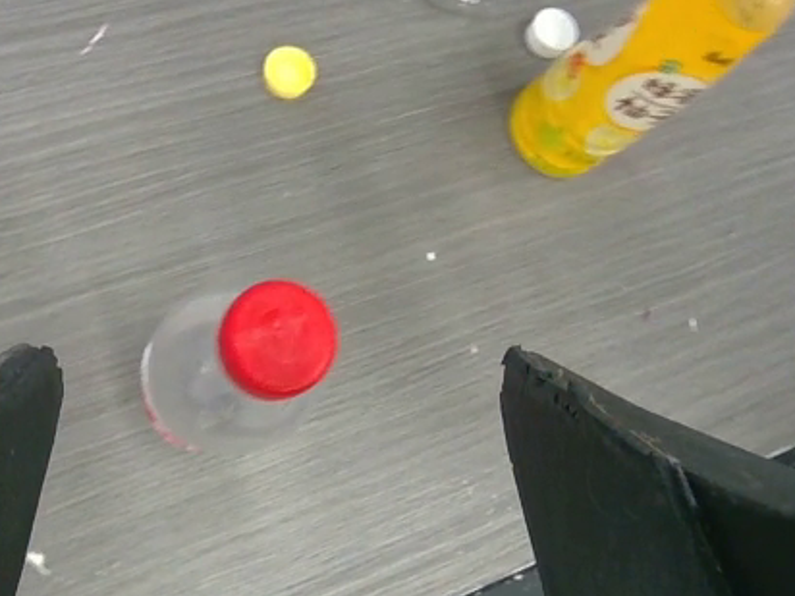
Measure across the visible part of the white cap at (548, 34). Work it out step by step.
Real size ≈ 3.7 cm
Edge pixels: (532, 51), (569, 14)
Size in pixels = √((569 − 532)² + (51 − 14)²) = 52 px
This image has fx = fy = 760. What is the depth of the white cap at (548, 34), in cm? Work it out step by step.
Depth = focal length × real size / size in pixels = 760 × 3.7 / 52 = 54.1 cm
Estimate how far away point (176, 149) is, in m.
0.445
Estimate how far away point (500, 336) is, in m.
0.463
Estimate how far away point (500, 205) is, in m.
0.483
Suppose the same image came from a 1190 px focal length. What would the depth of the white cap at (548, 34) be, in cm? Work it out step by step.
Depth = focal length × real size / size in pixels = 1190 × 3.7 / 52 = 84.7 cm
